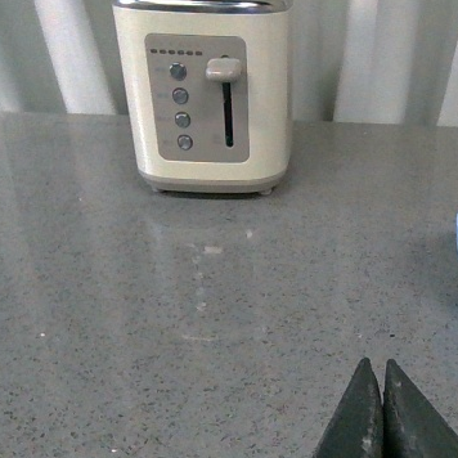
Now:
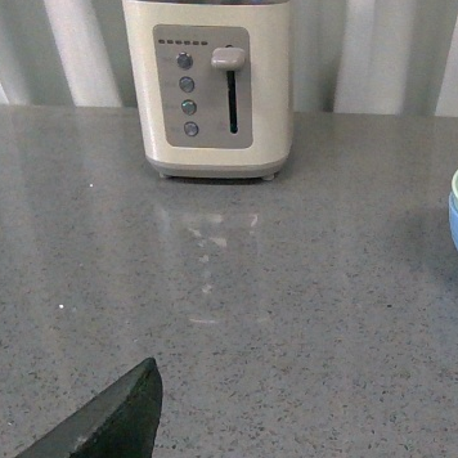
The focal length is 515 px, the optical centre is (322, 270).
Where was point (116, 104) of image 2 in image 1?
[109, 112]
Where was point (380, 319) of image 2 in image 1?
[382, 351]
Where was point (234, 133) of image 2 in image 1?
[230, 146]
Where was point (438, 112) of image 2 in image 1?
[440, 122]
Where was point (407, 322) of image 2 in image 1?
[411, 354]
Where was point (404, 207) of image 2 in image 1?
[407, 225]
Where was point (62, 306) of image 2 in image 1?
[44, 335]
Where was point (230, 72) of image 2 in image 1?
[226, 84]
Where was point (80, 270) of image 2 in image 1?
[65, 294]
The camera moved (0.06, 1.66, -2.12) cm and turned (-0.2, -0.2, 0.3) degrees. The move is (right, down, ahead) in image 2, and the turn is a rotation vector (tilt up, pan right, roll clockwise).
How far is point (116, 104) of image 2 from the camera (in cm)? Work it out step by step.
Same point in image 1: (109, 112)
Lens distortion: small
With the camera's turn undone = (109, 112) rotated by (0.2, 0.2, -0.3) degrees = (110, 111)
Parallax in y = 111 - 104 = 7 px, too small to triangulate
Estimated depth: about 76.1 cm
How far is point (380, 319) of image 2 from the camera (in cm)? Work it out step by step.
Same point in image 1: (382, 351)
Lens distortion: small
With the camera's turn undone = (382, 351) rotated by (0.2, 0.2, -0.3) degrees = (384, 349)
Parallax in y = 349 - 319 = 30 px
Pixels from centre = 349 - 270 = 79 px
Depth = (focal length * move down - pixels from centre * move ahead) / parallax = (515 * 1.66 - 79 * (-2.12)) / 30 = (854.9 - (-167.48)) / 30 = 1022.38 / 30 = 34.1 cm
